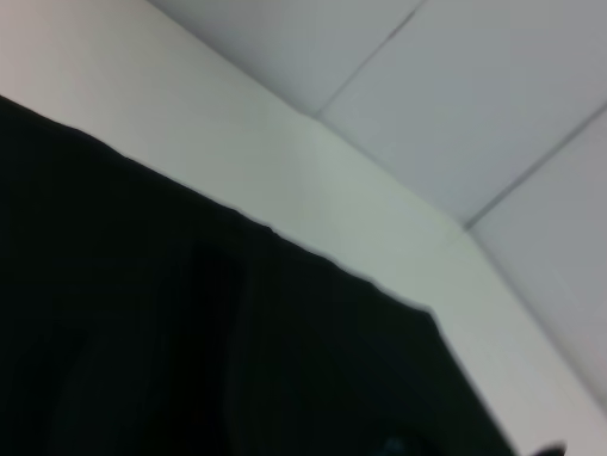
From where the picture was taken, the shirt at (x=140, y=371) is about 14 in away.
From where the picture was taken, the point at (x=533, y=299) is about 46 in away.
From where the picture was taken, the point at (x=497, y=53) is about 42 in away.
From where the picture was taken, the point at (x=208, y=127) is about 27 in away.
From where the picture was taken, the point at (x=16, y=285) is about 13 in away.
